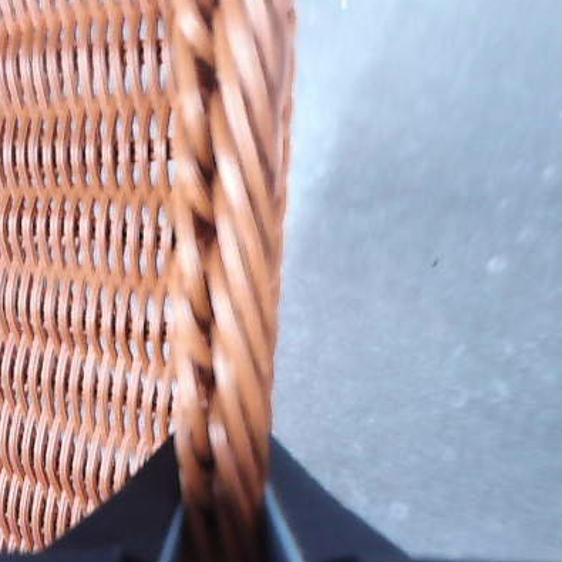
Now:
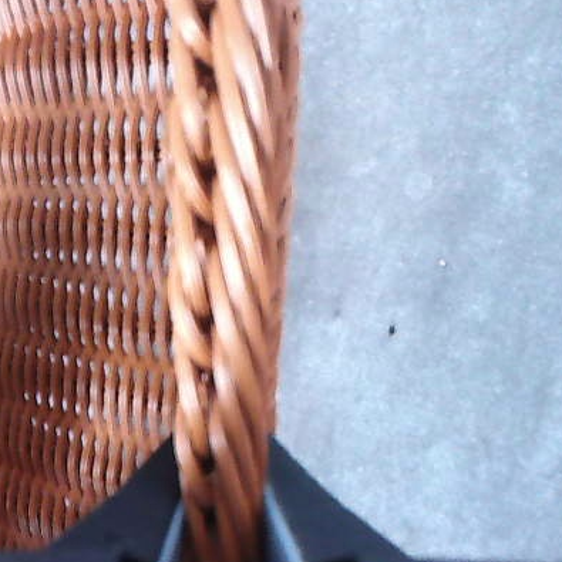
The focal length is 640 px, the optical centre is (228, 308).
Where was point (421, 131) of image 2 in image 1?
[306, 448]
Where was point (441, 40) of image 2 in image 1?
[322, 394]
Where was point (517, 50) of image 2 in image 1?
[363, 412]
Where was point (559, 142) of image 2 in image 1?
[382, 474]
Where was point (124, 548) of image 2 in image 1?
on the gripper
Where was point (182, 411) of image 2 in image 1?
moved
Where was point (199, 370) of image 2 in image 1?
moved
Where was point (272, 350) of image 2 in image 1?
moved
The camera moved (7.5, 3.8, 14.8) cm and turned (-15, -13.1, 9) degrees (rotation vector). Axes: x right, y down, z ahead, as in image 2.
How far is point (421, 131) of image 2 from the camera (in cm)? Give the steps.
In image 1: (306, 448)
Lens distortion: small
Without the rotation = (306, 448) rotated by (15, 13.1, -9) degrees = (467, 255)
Parallax in y = 255 - 131 = 124 px
Pixels from centre = 255 - 308 = -53 px
Depth = (focal length × move down - pixels from centre × move ahead) / parallax = (640 × 3.8 - (-53) × 14.8) / 124 = (2432 - (-784.4)) / 124 = 3216.4 / 124 = 25.9 cm
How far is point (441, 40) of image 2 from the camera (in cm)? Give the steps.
In image 1: (322, 394)
Lens distortion: small
Without the rotation = (322, 394) rotated by (15, 13.1, -9) degrees = (480, 196)
Parallax in y = 196 - 40 = 156 px
Pixels from centre = 196 - 308 = -112 px
Depth = (focal length × move down - pixels from centre × move ahead) / parallax = (640 × 3.8 - (-112) × 14.8) / 156 = (2432 - (-1657.6)) / 156 = 4089.6 / 156 = 26.2 cm
